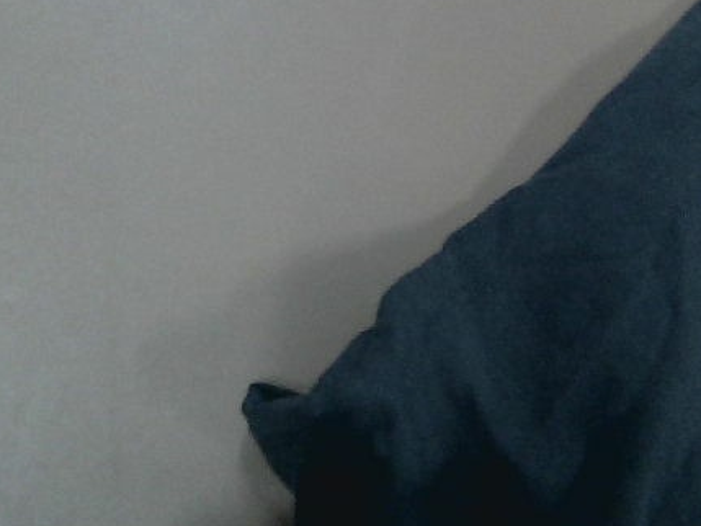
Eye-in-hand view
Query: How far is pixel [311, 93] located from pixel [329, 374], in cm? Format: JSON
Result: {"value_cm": 7.5}
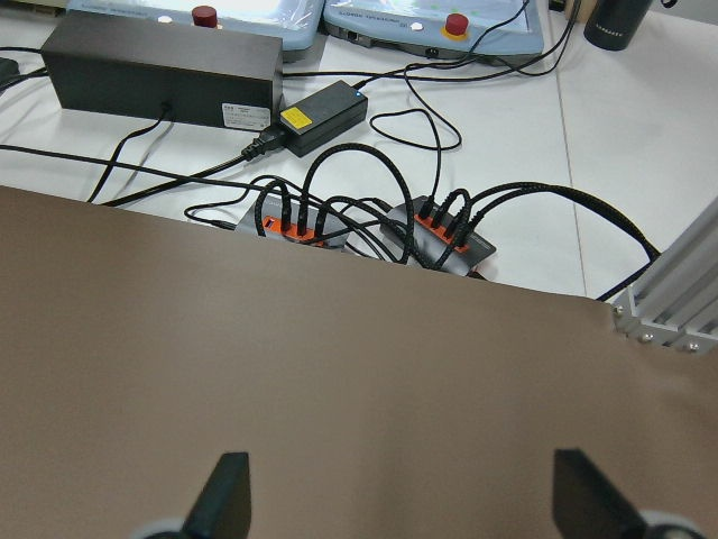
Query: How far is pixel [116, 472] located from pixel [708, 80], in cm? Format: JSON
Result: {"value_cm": 88.2}
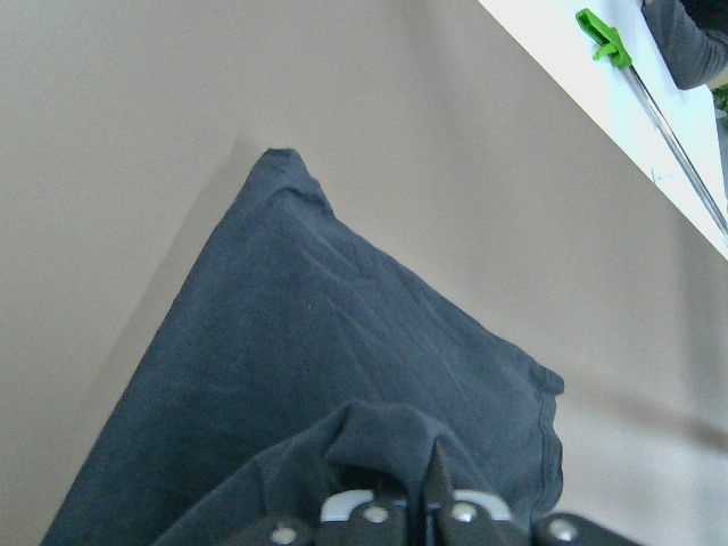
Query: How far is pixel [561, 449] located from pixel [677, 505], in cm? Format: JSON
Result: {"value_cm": 27.5}
